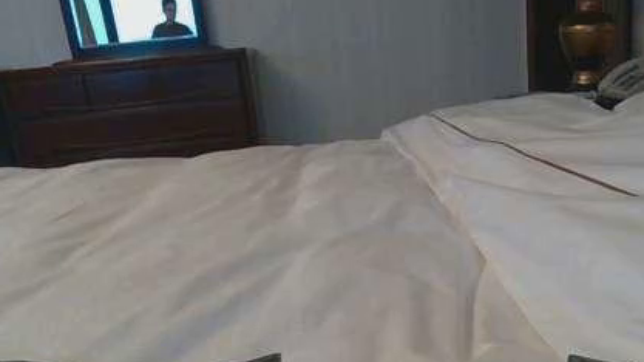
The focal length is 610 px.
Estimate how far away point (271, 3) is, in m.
3.270
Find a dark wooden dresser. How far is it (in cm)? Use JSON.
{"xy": [186, 102], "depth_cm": 287.0}
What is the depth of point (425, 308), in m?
0.561
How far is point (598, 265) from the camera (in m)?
0.472
